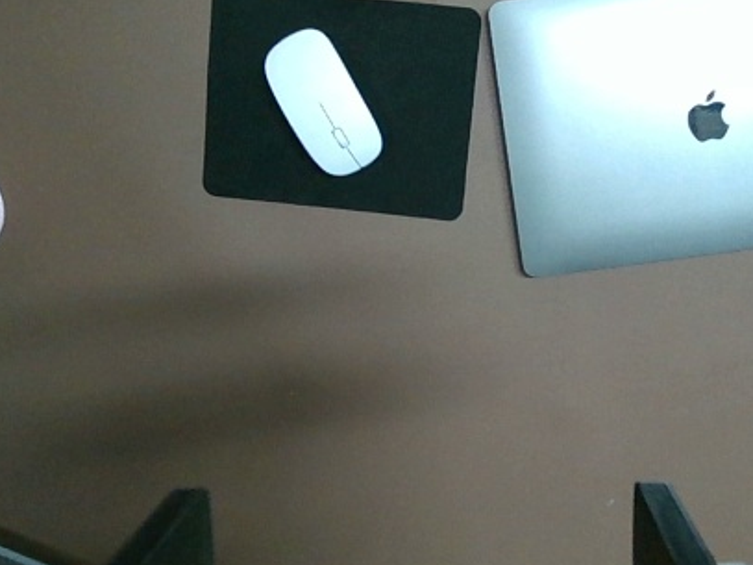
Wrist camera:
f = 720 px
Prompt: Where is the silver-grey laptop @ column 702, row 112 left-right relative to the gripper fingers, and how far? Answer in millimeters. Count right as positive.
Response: 182

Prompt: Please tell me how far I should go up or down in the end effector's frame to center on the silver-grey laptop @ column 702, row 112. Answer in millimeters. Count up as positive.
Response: 118

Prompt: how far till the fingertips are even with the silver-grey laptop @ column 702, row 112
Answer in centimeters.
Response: 38.5

